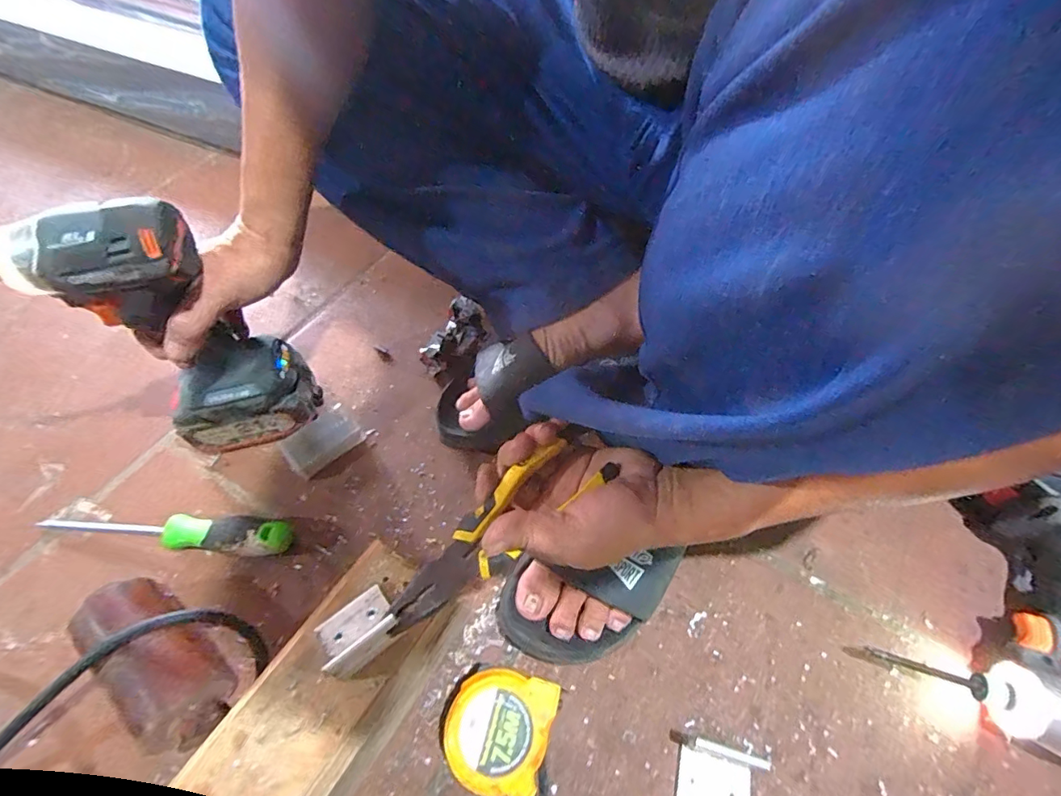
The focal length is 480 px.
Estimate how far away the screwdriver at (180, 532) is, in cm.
42.1
